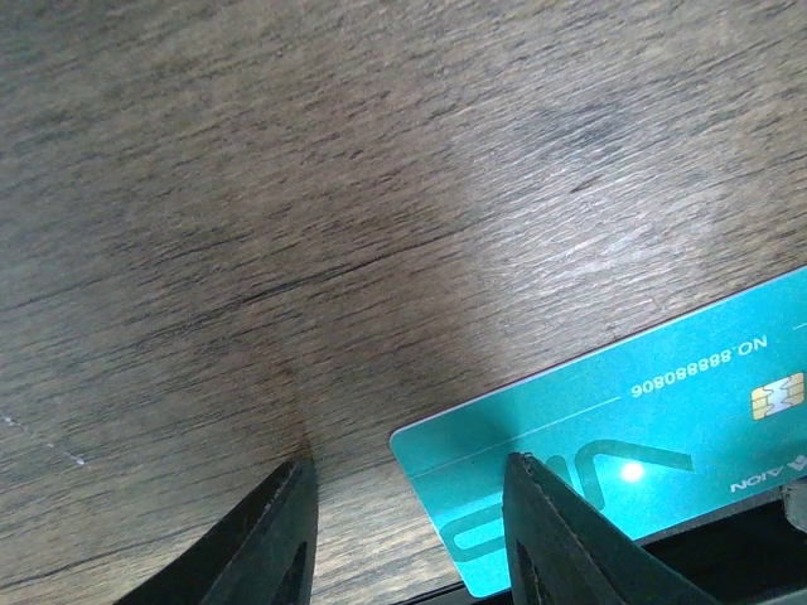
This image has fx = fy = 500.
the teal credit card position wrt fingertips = Right 5.4 centimeters; up 0.9 centimeters; forward 0.8 centimeters
